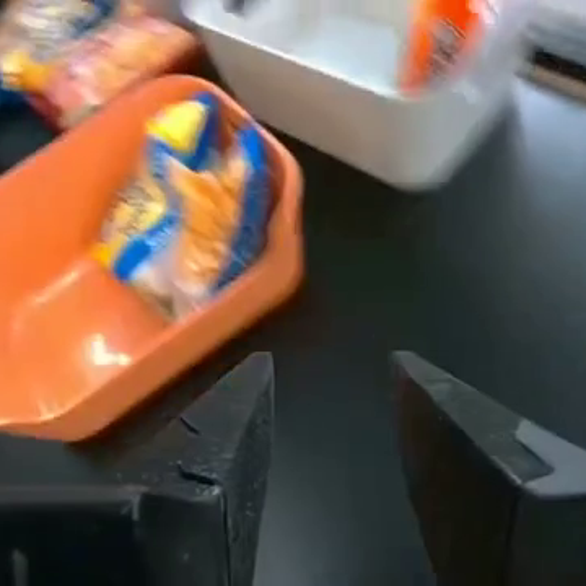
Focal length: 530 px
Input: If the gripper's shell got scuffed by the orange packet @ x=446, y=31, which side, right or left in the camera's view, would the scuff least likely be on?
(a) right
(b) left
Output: b
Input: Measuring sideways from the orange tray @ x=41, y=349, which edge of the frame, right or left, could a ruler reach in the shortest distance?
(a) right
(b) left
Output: b
